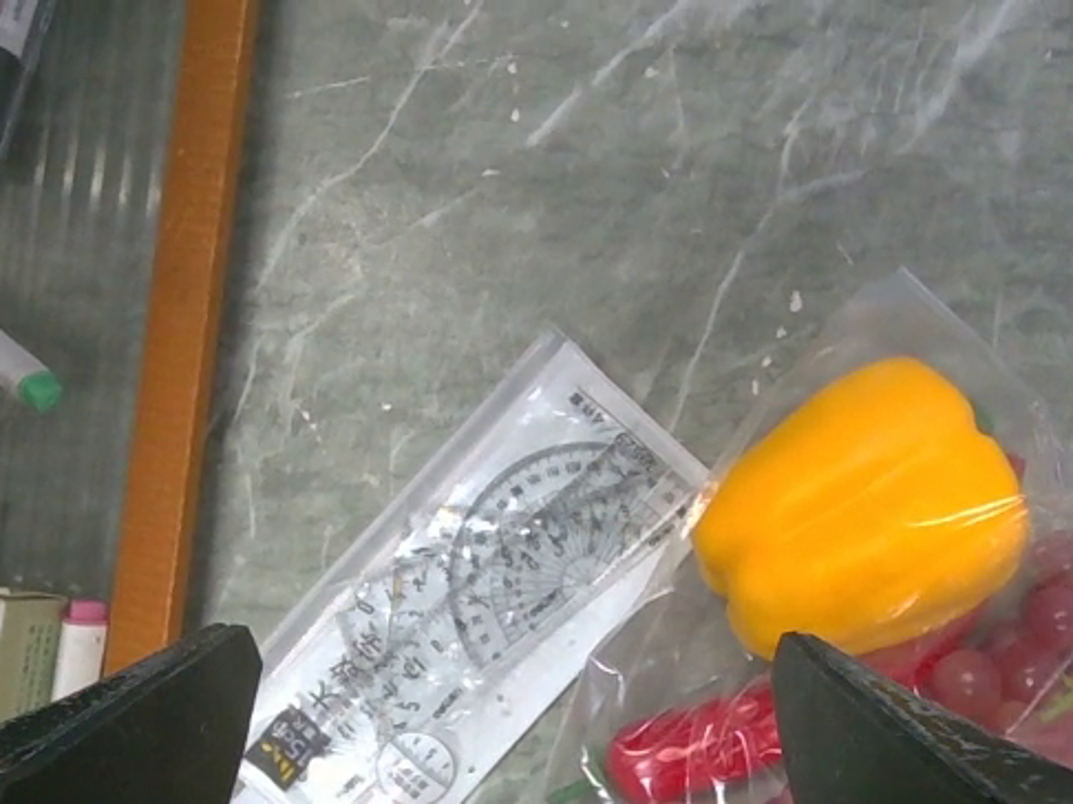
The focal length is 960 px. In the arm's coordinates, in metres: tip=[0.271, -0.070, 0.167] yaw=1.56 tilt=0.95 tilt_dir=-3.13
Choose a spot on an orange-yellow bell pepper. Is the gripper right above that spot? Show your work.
Orange-yellow bell pepper: at (859, 531)
Going straight down, the gripper lands at: (540, 620)
Error right in the picture: about 0.081 m
Error up in the picture: about 0.025 m
Picture right, in the arm's axes = (cos(yaw), sin(yaw)) = (cos(1.56), sin(1.56)) = (0.011, 1.000)
Picture up, in the arm's axes = (-sin(yaw), cos(yaw)) = (-1.000, 0.011)
Move = error right * picture right + error up * picture up = 0.081 * (0.011, 1.000) + 0.025 * (-1.000, 0.011) = (-0.024, 0.081) m
Target = tip + move = (0.271, -0.070) + (-0.024, 0.081) = (0.247, 0.011) m
Length of the move = sqrt((-0.024)^2 + 0.081^2) = 0.084 m
Lined up (within 0.02 m)? 0.084 >= 0.02, so no
